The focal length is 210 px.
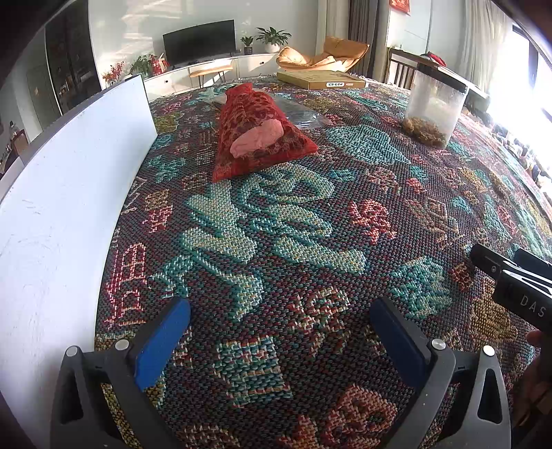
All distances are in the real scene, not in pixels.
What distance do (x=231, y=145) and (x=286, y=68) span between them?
1959mm

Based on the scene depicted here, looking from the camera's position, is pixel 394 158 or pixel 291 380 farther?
pixel 394 158

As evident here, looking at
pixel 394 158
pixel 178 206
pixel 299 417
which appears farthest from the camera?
pixel 394 158

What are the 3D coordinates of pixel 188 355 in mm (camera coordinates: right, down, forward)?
(-49, 63, 94)

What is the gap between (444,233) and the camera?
0.468 feet

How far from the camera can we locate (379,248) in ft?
0.444

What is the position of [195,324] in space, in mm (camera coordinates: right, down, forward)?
(-47, 48, 105)

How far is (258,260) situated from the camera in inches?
5.13

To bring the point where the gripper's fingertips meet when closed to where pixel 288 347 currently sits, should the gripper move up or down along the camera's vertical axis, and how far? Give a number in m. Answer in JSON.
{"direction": "down", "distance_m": 0.021}

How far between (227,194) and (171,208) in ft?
0.156

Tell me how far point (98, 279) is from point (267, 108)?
0.196m

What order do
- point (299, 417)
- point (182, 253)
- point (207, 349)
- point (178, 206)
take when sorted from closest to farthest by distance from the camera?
point (299, 417)
point (207, 349)
point (182, 253)
point (178, 206)

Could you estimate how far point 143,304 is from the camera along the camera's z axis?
110mm

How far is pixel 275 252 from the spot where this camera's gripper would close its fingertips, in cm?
2.5

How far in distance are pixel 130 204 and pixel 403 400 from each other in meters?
0.253

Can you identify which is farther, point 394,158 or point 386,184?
point 394,158

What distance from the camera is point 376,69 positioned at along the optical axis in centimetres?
168.6

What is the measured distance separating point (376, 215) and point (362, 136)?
0.442 ft

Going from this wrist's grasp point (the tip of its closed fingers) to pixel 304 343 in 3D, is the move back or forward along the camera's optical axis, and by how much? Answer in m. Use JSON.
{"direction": "back", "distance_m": 0.030}

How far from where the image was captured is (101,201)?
12.6 cm

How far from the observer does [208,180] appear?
0.580 ft

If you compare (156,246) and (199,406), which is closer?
(199,406)

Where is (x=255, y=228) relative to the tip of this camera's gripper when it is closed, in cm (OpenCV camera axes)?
(-1.6, -4.1, 1.5)

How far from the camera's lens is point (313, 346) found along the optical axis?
9.9 cm

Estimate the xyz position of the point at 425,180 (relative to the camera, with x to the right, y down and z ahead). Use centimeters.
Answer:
(15.7, -6.2, 18.5)

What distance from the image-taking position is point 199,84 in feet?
6.302

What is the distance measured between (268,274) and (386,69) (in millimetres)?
2668
